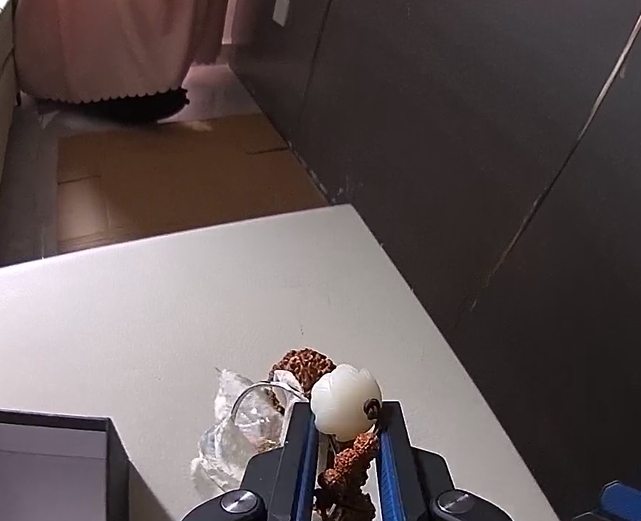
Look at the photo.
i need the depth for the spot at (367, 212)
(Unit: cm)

102.6cm

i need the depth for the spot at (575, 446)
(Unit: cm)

59.3cm

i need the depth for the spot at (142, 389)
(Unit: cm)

26.5cm

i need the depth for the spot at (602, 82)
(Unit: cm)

47.5cm

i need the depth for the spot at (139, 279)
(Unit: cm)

32.6cm

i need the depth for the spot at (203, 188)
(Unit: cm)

110.9cm

